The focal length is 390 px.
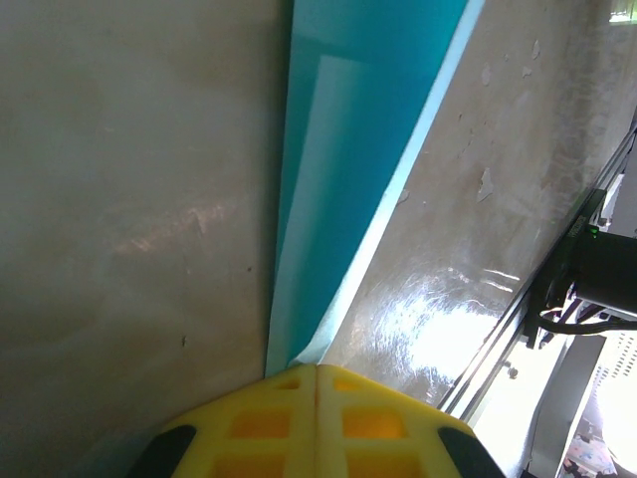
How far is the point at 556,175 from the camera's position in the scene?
241 mm

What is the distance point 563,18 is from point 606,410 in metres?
0.79

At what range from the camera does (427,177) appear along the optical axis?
11.3 cm

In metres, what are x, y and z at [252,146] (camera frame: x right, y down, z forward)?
(-0.010, -0.016, 0.064)

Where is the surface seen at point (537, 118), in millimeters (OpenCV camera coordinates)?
(104, -57, 178)

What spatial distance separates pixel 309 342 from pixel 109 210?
0.165 feet

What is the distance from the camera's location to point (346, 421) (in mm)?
71

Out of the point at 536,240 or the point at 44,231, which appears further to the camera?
the point at 536,240

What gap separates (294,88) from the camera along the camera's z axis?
65 millimetres

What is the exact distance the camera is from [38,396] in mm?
50

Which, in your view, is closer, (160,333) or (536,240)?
(160,333)

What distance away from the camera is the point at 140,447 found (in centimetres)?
6.4

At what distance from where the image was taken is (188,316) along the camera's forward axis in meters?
0.06

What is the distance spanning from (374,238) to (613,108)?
36.9cm

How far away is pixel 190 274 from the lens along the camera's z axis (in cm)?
6.2

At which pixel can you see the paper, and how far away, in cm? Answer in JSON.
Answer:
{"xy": [368, 119], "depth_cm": 7.0}

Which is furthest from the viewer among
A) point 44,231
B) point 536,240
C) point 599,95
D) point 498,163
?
point 599,95
